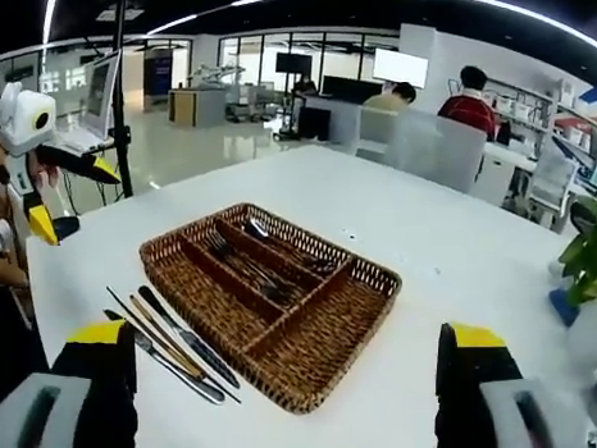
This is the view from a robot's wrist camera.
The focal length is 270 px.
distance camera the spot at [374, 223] The spot at [374, 223] sits about 0.65 m away.
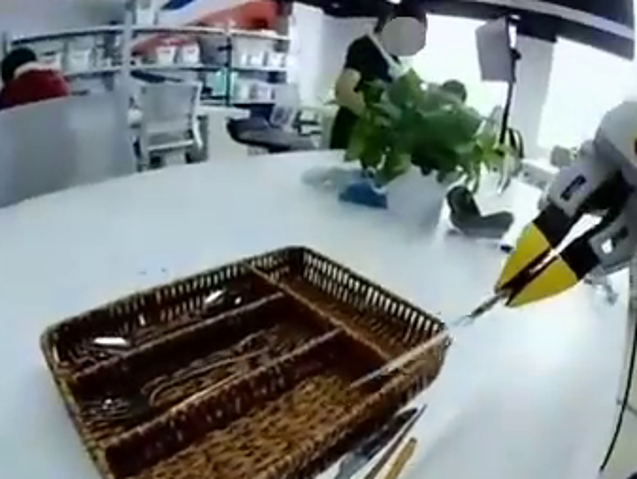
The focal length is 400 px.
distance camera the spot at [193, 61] The spot at [193, 61] sits about 5.11 m away.
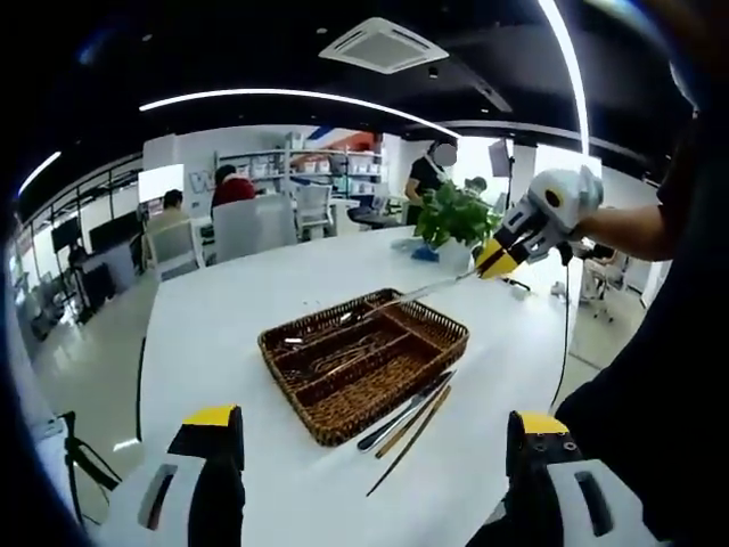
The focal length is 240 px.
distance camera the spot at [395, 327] The spot at [395, 327] sits about 0.49 m away.
